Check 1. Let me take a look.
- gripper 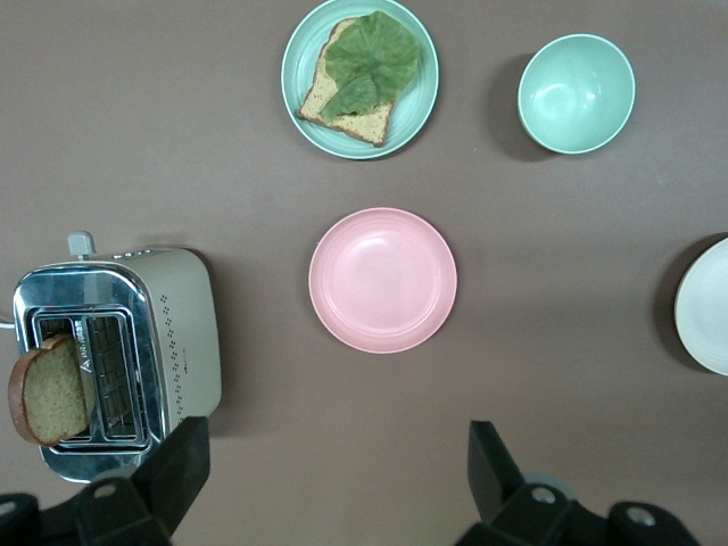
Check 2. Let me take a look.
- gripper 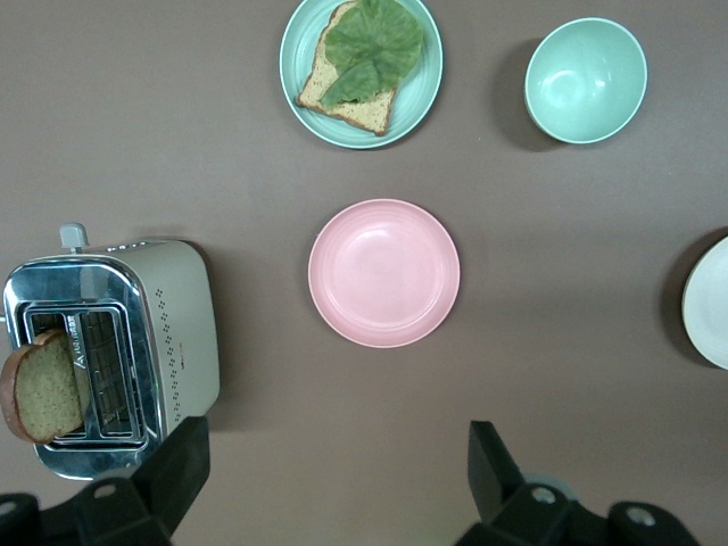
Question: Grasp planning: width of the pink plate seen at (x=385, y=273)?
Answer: 20.2 centimeters.

